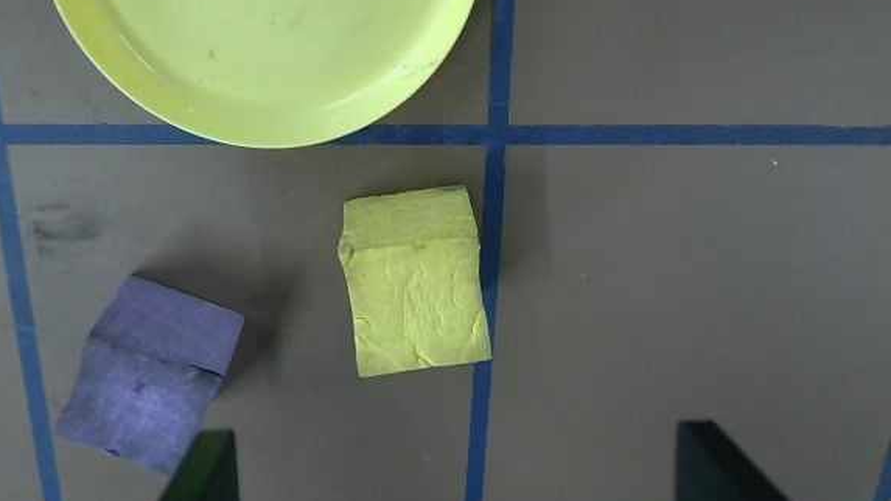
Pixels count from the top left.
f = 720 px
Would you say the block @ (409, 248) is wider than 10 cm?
No
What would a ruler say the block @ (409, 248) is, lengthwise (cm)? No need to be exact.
Approximately 8 cm
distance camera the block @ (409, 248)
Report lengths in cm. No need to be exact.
Approximately 30 cm
